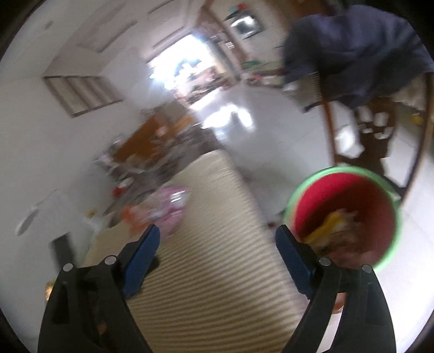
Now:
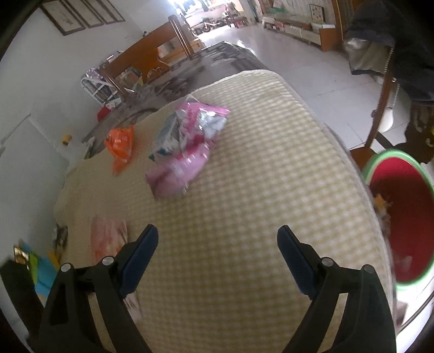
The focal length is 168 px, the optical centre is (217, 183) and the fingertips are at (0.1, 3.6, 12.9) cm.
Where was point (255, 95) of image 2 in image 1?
[206, 173]
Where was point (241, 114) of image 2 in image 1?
[197, 188]
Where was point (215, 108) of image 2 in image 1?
[180, 188]
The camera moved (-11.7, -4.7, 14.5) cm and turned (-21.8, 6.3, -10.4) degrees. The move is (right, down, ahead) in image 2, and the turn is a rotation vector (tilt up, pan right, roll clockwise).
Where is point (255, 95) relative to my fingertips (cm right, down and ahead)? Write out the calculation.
Match in image 1: (206, 173)
Lens distortion: too large to triangulate
Estimated depth ≈ 24.8 cm
Right of the camera ≈ 6.4 cm
Down from the camera ≈ -14.7 cm
Offset = (right, down, depth) - fingertips = (6.4, -14.7, 24.8) - (0.1, 3.6, 12.9) = (6.3, -18.3, 11.9) cm
Would closing now pinch that exact spot? no
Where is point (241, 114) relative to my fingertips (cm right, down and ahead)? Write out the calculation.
Match in image 1: (197, 188)
Lens distortion: small
Without the rotation = (197, 188) rotated by (21.8, -6.3, 10.4) degrees = (181, 115)
Parallax in x = 181 - 241 = -60 px
Pixels from centre = 181 - 217 = -36 px
Depth = (focal length × move right - pixels from centre × move ahead) / parallax = (168 × (-11.7) - (-36) × 14.5) / (-60) = (-1965.6 - (-522)) / (-60) = -1443.6 / (-60) = 24.1 cm
Right of the camera ≈ 3.7 cm
Down from the camera ≈ -10.6 cm
Offset = (right, down, depth) - fingertips = (3.7, -10.6, 24.1) - (0.1, 3.6, 12.9) = (3.6, -14.2, 11.2) cm
Would closing now pinch that exact spot? no
